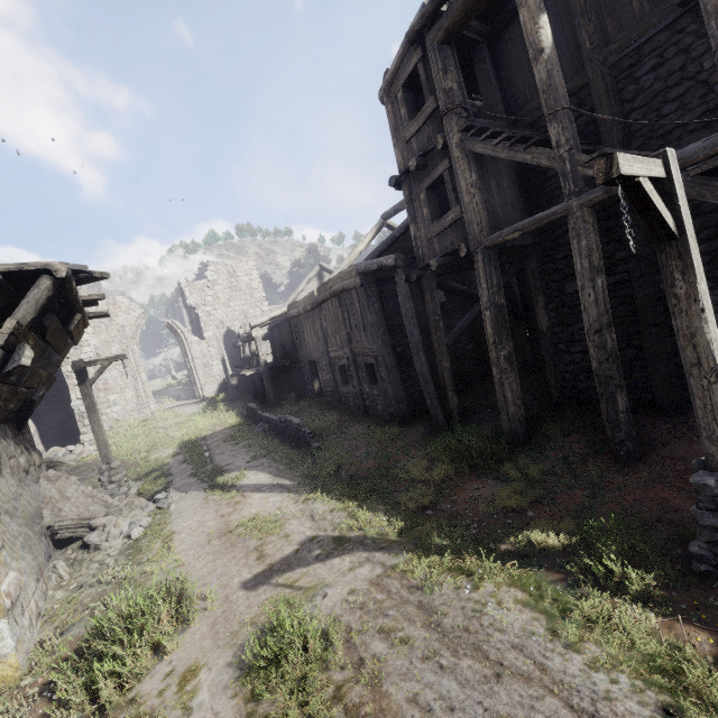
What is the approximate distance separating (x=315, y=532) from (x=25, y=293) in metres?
7.79

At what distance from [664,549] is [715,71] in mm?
8128

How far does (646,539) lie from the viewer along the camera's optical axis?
15.8ft

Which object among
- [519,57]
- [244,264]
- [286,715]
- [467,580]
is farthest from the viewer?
[244,264]

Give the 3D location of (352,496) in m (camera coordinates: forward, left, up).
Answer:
(8.14, 0.14, -3.12)

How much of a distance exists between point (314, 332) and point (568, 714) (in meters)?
16.4

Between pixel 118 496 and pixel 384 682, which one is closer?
pixel 384 682

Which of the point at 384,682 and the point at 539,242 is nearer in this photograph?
the point at 384,682

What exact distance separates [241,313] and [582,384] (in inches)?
1095

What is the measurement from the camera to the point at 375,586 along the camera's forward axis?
522 cm

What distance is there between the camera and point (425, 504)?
7.18 m

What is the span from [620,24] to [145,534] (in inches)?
608

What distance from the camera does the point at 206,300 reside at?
30.2m

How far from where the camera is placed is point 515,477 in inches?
287

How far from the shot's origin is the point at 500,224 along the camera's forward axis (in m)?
8.98

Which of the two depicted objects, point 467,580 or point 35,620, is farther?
point 35,620

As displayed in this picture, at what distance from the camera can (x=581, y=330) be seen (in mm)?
9281

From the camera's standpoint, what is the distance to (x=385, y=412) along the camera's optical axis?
13711 millimetres

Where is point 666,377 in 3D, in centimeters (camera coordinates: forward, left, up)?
(790, -678, -41)

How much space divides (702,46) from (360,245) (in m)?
13.4

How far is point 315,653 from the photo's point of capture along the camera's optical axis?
4.36 m

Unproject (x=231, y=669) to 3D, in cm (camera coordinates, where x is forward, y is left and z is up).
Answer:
(443, 157, -383)

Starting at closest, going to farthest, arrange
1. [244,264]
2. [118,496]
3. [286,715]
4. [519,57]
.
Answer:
[286,715] → [519,57] → [118,496] → [244,264]
